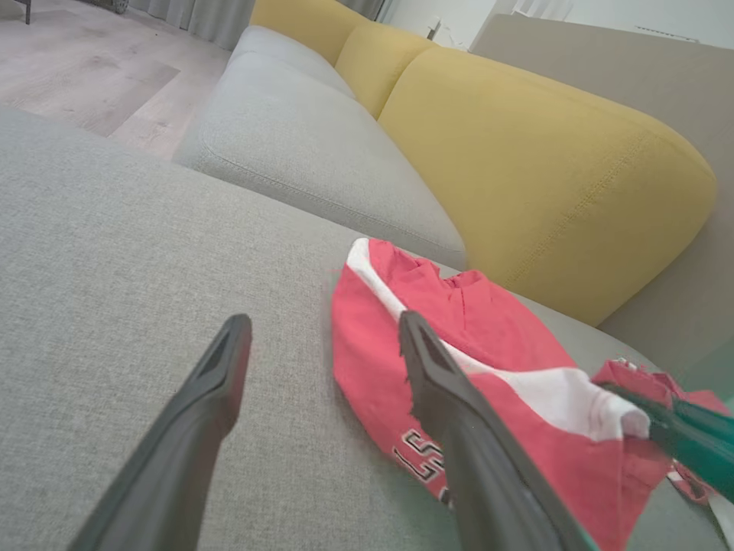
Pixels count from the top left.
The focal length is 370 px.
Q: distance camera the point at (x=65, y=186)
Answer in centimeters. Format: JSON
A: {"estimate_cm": 25.4}
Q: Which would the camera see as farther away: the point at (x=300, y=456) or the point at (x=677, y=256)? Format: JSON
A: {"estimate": "point at (x=677, y=256)"}
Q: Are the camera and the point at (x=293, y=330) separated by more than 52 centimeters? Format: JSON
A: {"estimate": false}
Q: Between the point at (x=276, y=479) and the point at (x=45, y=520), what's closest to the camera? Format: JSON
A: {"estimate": "point at (x=45, y=520)"}
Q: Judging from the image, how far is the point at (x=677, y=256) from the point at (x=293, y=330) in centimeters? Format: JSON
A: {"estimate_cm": 82.5}
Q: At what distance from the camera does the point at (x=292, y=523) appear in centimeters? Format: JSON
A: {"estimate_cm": 16.0}
